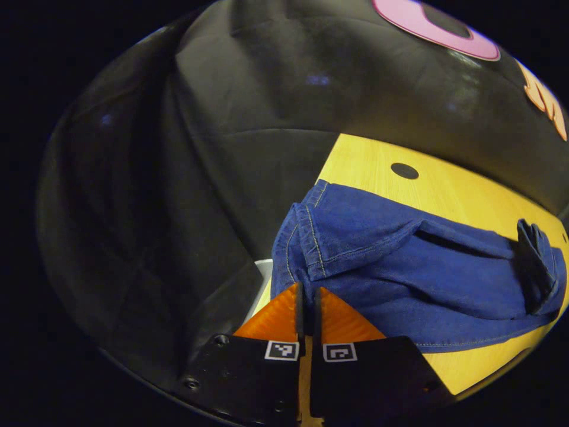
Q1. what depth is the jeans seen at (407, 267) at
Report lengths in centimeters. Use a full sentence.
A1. The z-distance from the camera to the jeans seen at (407, 267) is 14.4 centimeters.

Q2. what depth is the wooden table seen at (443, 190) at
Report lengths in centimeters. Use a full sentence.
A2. The z-distance from the camera to the wooden table seen at (443, 190) is 25.0 centimeters.

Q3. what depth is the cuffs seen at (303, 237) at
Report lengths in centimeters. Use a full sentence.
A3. The z-distance from the camera to the cuffs seen at (303, 237) is 16.8 centimeters.

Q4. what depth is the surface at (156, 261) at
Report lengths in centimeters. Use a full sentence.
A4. The z-distance from the camera to the surface at (156, 261) is 40.8 centimeters.

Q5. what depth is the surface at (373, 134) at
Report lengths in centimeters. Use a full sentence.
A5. The z-distance from the camera to the surface at (373, 134) is 38.7 centimeters.

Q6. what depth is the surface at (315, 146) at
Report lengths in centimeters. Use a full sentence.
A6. The z-distance from the camera to the surface at (315, 146) is 47.0 centimeters.

